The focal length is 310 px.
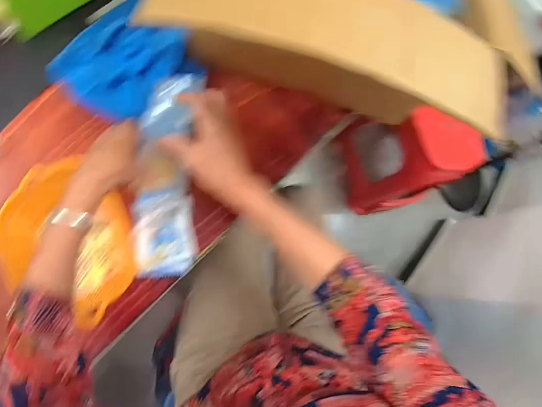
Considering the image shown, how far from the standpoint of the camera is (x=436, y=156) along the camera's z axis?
792 millimetres

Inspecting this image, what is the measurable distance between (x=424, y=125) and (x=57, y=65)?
0.87m

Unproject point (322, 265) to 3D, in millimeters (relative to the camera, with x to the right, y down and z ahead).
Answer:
(60, 71, 355)

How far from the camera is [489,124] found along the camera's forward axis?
260 millimetres

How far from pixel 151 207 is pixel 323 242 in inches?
9.38

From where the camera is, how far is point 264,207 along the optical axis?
365 mm

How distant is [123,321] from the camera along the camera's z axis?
0.40 meters

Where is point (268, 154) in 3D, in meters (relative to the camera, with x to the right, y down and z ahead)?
(-0.004, -0.072, 0.460)

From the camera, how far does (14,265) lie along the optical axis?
0.966 feet

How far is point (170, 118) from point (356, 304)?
0.35m

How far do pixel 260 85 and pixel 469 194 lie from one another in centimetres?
130.8

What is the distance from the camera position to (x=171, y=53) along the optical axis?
423mm

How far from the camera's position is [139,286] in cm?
42.0

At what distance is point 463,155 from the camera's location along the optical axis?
0.83 meters

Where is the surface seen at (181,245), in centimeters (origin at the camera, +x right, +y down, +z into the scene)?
(-12.3, 5.7, 41.6)

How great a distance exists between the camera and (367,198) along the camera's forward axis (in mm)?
1130

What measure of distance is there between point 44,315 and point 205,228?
0.899ft
